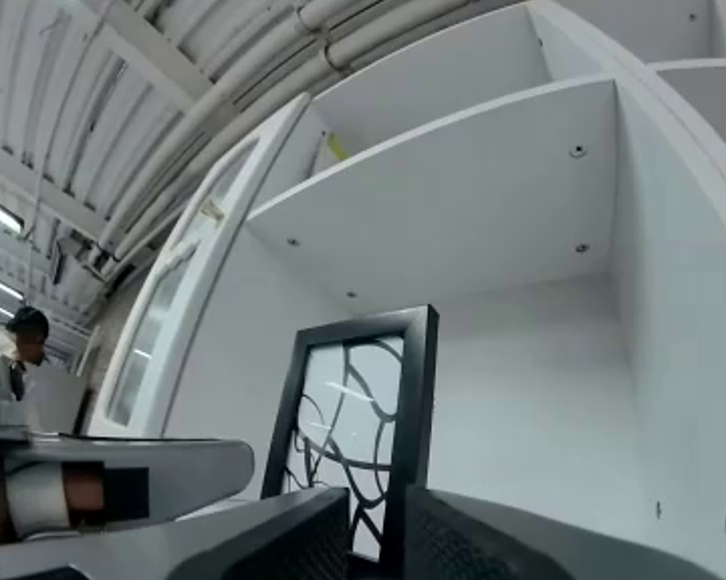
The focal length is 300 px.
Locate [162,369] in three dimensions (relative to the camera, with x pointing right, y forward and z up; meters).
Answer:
(-0.179, 0.239, -0.066)

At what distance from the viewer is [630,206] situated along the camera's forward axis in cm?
19.7

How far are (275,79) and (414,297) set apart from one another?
4.327ft

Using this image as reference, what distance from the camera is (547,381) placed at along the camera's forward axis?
28.4cm

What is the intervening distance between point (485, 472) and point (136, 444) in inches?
12.30

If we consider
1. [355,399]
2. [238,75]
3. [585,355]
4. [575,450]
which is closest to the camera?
[355,399]

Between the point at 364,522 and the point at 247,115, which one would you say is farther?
the point at 247,115

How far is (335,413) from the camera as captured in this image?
168mm

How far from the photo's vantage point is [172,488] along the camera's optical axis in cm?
9.2

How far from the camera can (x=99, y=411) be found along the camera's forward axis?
0.335 m

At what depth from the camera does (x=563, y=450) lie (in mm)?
239

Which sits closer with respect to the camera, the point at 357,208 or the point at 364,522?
the point at 364,522

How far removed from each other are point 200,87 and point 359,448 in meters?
1.779

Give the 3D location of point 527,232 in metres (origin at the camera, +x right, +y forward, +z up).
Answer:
(0.163, 0.284, 0.061)

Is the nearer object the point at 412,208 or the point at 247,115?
the point at 412,208

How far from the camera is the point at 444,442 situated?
0.313m

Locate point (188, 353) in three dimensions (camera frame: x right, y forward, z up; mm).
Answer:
(-164, 261, -55)

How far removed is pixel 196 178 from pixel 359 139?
127.9 centimetres

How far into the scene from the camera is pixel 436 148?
236 millimetres

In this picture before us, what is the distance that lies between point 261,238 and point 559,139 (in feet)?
1.048

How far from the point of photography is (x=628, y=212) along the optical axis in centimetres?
20.4

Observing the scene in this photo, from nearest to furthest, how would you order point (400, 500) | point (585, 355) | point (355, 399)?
point (400, 500), point (355, 399), point (585, 355)

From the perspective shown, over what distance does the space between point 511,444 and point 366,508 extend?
219 millimetres
